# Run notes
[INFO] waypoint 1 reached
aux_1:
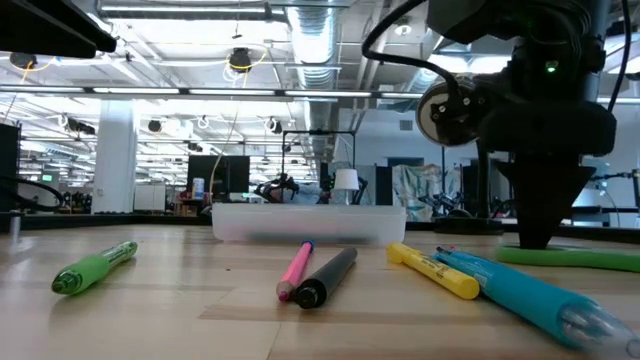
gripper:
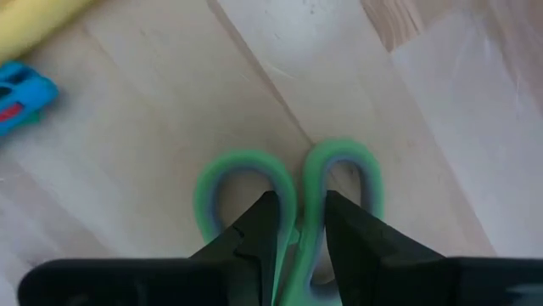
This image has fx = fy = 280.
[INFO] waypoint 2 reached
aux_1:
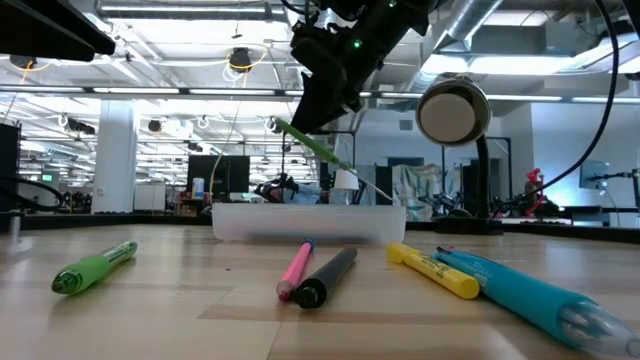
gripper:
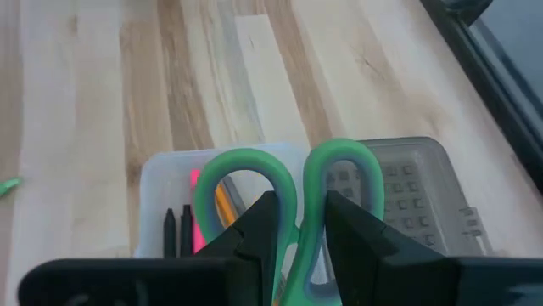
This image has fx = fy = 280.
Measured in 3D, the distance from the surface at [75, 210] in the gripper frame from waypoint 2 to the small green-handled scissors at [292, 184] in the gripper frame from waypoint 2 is twenty-two centimetres.
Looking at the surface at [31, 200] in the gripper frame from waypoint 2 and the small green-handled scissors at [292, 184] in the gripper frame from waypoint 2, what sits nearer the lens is the small green-handled scissors at [292, 184] in the gripper frame from waypoint 2.
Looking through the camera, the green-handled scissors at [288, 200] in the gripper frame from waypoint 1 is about ten centimetres away.
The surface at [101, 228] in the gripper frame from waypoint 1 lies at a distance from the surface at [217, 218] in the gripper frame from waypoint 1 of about five centimetres.
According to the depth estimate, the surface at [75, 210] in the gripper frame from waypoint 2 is twenty-three centimetres from the camera.
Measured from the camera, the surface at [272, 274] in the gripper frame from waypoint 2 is nine centimetres away.
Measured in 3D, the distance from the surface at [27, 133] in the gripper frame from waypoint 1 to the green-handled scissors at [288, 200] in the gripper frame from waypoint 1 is ten centimetres.
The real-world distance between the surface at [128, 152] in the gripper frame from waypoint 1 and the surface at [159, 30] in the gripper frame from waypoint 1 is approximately five centimetres.
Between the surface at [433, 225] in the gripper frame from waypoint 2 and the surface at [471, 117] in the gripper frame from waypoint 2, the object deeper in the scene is the surface at [471, 117] in the gripper frame from waypoint 2.
